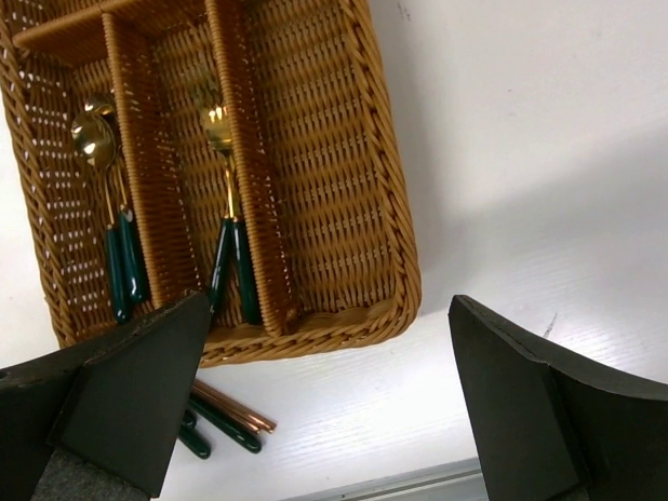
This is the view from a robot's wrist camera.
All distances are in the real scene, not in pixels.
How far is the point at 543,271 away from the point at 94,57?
Roughly 403 millimetres.

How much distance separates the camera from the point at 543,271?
I'd say 299 millimetres.

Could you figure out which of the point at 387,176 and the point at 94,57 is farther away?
The point at 94,57 is deeper.

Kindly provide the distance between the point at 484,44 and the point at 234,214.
Roughly 225 millimetres.

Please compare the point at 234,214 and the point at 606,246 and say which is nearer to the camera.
The point at 606,246 is nearer.

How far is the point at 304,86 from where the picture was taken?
325 millimetres.

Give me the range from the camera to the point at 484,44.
298 millimetres.

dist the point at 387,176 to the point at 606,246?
Around 162 millimetres, point to point.

